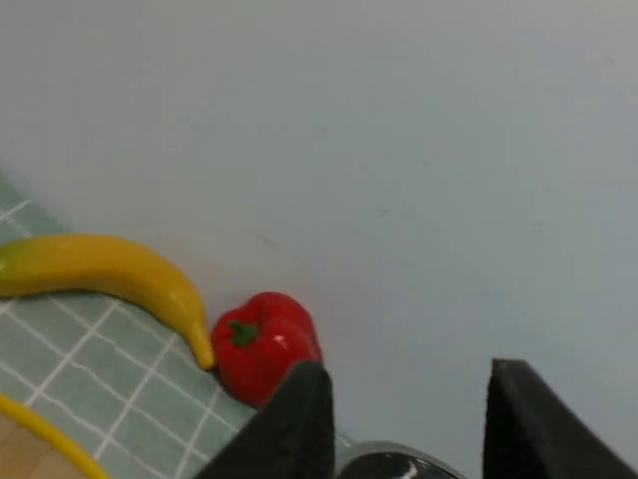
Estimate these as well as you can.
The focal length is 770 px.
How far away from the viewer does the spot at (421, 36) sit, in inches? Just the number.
19.3

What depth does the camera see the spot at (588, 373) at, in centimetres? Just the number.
55.4

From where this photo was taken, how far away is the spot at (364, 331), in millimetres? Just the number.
567

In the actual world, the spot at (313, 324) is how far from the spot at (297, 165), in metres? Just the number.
0.116

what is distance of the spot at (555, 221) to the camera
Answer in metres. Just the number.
0.522

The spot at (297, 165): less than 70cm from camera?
yes

